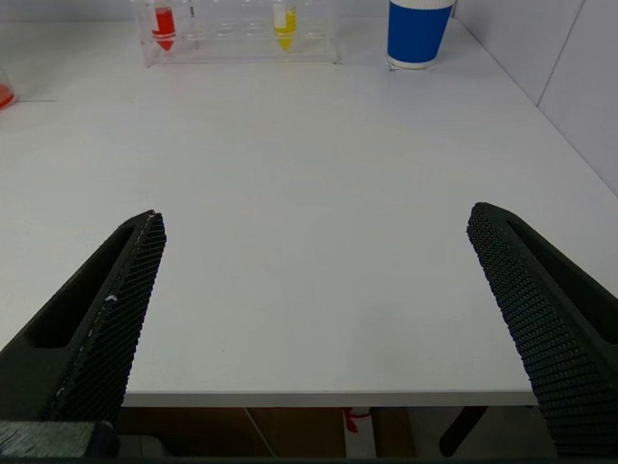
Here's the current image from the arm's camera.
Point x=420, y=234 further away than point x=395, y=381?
yes

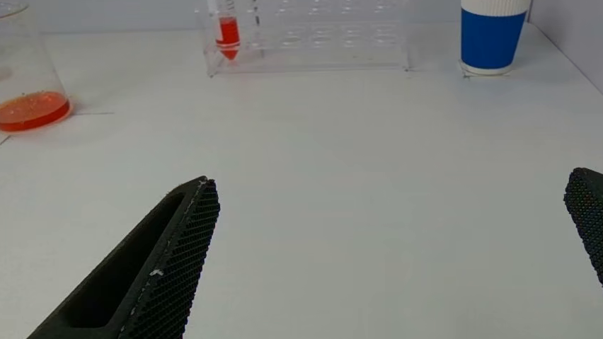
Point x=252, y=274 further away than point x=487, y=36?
no

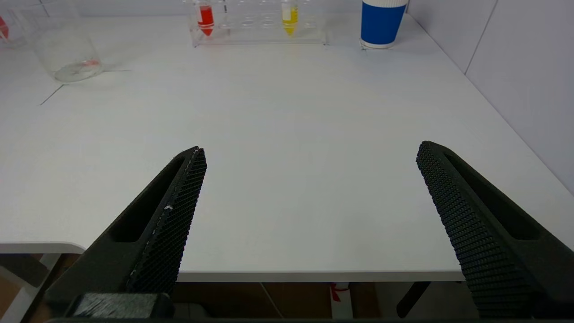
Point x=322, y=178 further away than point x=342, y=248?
yes

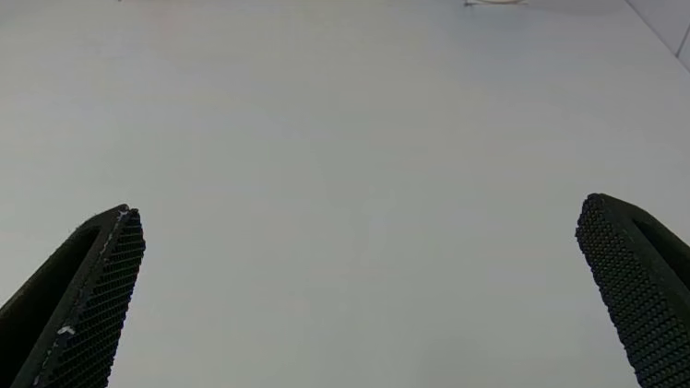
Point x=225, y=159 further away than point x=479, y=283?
yes

